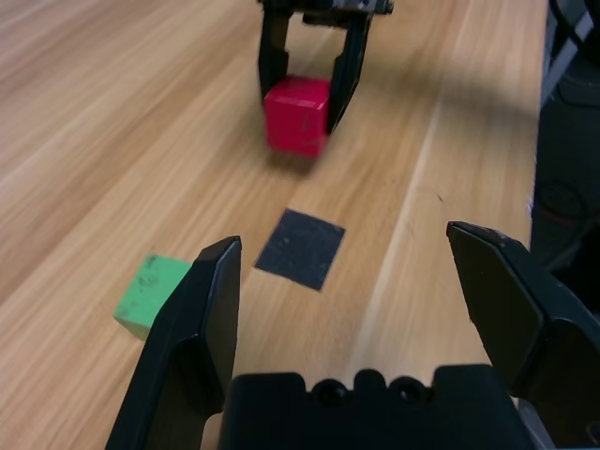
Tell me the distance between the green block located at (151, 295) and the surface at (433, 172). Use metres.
0.232
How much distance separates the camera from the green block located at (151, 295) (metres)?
0.201
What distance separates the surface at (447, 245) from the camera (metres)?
0.264
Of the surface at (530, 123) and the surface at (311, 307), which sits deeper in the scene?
surface at (530, 123)
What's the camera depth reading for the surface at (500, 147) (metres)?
0.321
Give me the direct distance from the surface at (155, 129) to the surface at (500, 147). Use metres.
0.307
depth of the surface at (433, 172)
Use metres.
0.304
